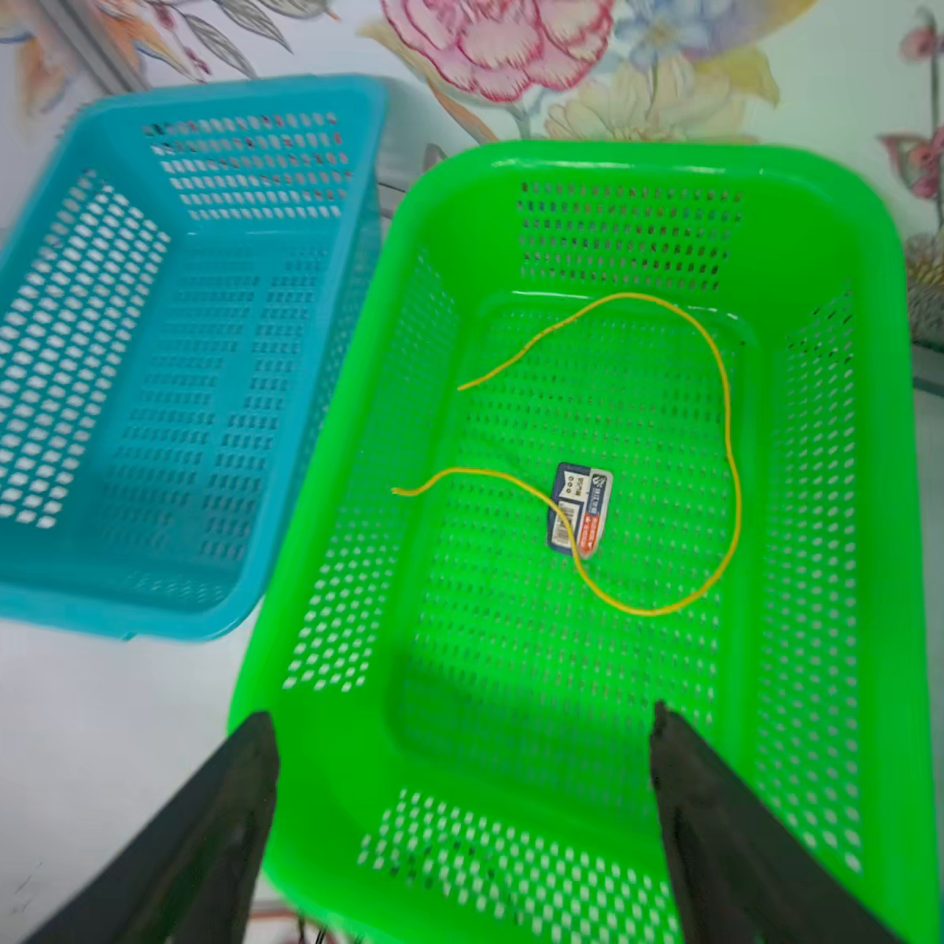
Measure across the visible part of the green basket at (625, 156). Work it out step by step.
Physical size: about 26.3 cm
Opposite edges: (285, 542), (920, 542)
Size in the image = 920 - 285 = 635 px
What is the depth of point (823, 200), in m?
0.274
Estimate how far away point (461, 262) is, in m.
0.350
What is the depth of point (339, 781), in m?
0.251
